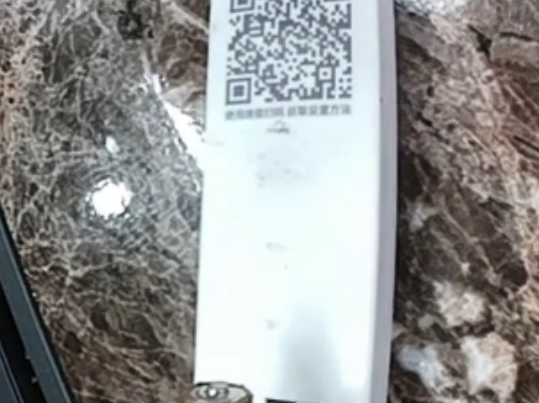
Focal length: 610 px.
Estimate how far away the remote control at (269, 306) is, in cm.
11.6
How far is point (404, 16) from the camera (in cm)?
12.2
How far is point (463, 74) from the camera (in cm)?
11.6
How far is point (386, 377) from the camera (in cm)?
11.1
